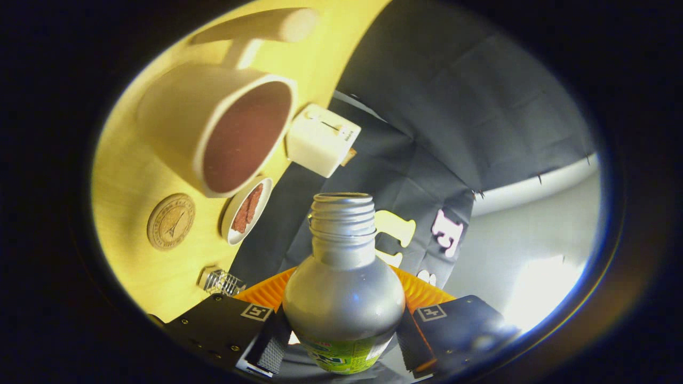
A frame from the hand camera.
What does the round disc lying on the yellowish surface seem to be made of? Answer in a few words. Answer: Cork or wood
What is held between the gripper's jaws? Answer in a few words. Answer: A silver bottle without a cap
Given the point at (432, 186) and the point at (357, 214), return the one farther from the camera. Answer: The point at (432, 186)
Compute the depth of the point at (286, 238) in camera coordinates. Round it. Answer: 25 inches
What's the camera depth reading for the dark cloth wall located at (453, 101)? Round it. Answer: 23 inches
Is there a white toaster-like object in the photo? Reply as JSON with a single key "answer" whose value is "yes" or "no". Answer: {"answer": "yes"}
